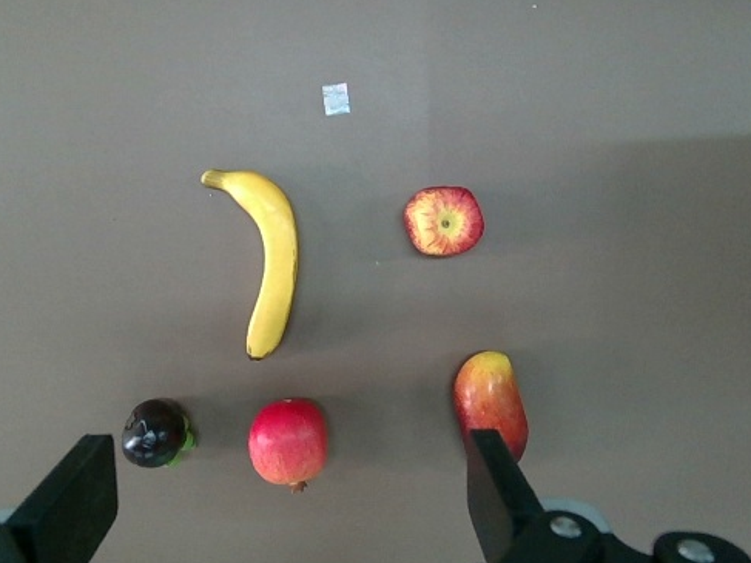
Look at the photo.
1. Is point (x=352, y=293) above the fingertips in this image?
Yes.
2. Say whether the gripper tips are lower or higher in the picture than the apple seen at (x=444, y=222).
Lower.
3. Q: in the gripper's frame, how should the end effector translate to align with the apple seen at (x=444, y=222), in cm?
11 centimetres right; 3 centimetres up.
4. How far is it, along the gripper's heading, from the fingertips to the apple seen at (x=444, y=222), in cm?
38 centimetres.
